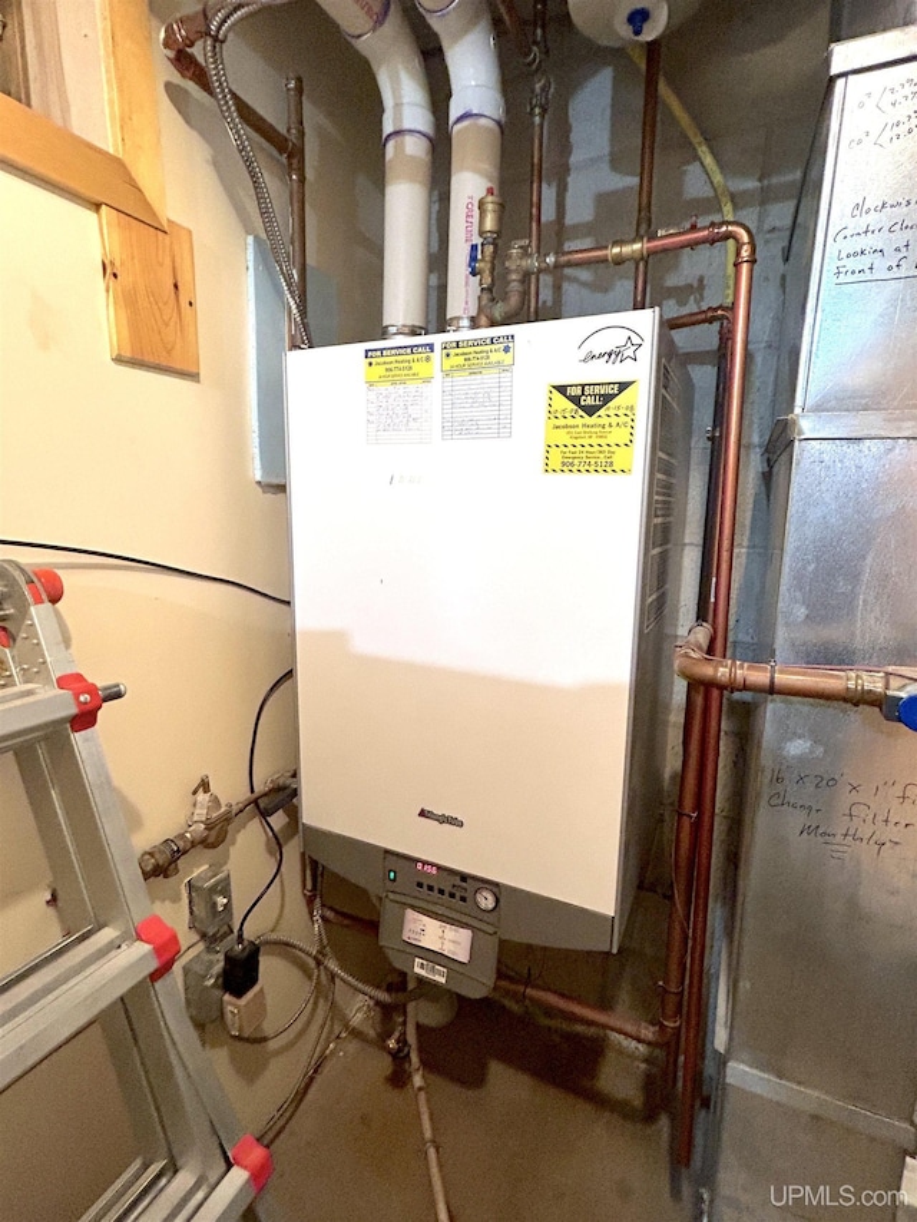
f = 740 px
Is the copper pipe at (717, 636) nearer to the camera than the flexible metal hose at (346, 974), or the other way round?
copper pipe

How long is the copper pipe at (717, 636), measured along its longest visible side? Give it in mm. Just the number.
1197

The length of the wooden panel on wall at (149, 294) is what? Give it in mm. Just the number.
188

